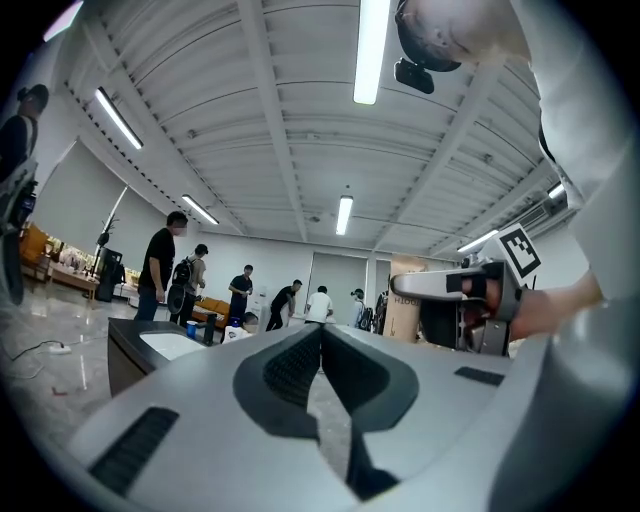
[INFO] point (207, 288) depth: 388 cm
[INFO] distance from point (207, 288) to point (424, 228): 596 cm
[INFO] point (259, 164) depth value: 205 cm
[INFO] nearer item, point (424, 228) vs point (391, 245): point (424, 228)
